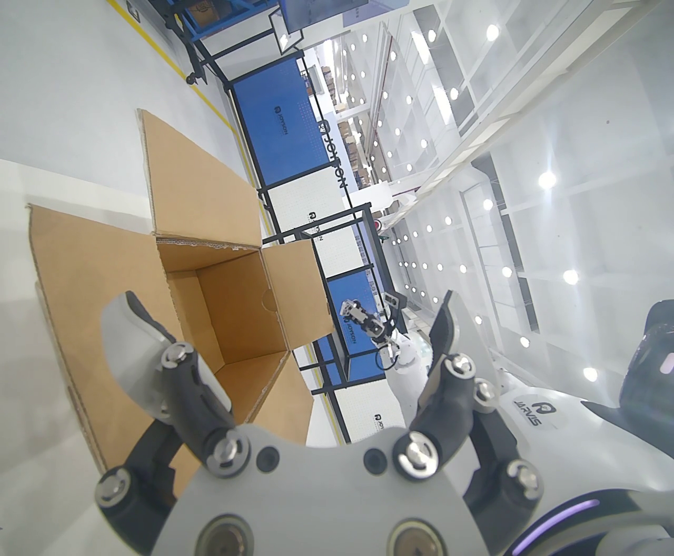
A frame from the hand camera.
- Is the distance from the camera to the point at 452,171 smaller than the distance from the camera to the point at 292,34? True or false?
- false
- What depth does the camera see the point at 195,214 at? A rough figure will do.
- 1 foot
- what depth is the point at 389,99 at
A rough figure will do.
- 17 feet
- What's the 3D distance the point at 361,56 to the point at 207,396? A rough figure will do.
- 22 feet
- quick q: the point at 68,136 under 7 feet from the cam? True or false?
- true
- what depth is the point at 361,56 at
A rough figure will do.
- 16 feet
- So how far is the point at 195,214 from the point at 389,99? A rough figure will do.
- 21 feet
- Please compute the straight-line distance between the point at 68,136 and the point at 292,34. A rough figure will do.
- 8 feet
